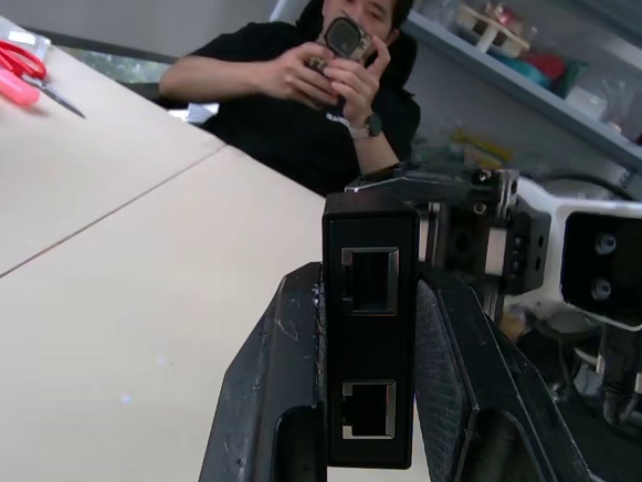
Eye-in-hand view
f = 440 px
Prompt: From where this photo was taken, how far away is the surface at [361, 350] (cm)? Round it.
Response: It's roughly 9 cm from the lens.

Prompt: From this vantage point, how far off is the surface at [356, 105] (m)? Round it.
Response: Approximately 0.70 m.

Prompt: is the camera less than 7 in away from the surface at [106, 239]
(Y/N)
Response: N

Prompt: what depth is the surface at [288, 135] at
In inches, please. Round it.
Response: I'd estimate 35 in.

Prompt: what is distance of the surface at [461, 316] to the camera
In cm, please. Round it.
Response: Its depth is about 7 cm.

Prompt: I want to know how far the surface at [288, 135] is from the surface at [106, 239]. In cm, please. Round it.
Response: About 60 cm apart.

